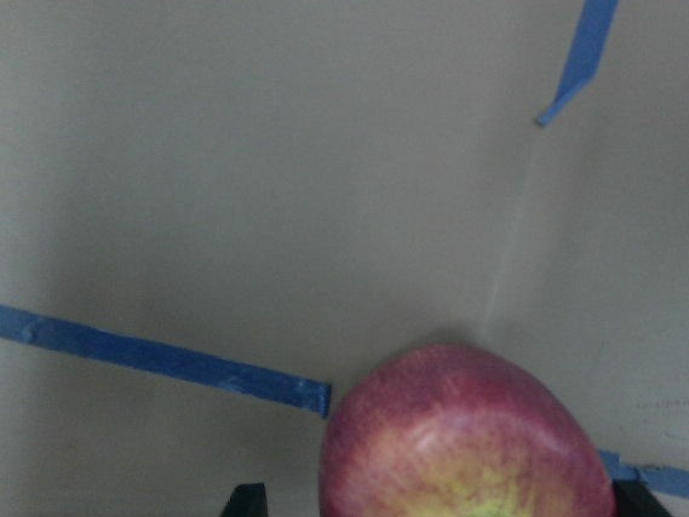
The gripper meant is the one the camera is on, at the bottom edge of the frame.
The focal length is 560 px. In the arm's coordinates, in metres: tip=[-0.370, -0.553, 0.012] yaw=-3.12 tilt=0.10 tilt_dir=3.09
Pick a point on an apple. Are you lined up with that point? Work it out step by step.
Apple: at (461, 475)
Going straight down, the gripper lands at: (434, 494)
Offset right in the picture ≈ 0.002 m
Offset up in the picture ≈ 0.018 m
Picture right, in the arm's axes = (cos(yaw), sin(yaw)) = (cos(-3.12), sin(-3.12)) = (-1.000, -0.022)
Picture up, in the arm's axes = (-sin(yaw), cos(yaw)) = (0.022, -1.000)
Move = offset right × picture right + offset up × picture up = 0.002 × (-1.000, -0.022) + 0.018 × (0.022, -1.000) = (-0.002, -0.018) m
Target = tip + move = (-0.370, -0.553) + (-0.002, -0.018) = (-0.372, -0.571) m
Length of the move = √((-0.002)² + (-0.018)²) = 0.018 m
Lined up (within 0.02 m)? 0.018 < 0.02, so yes
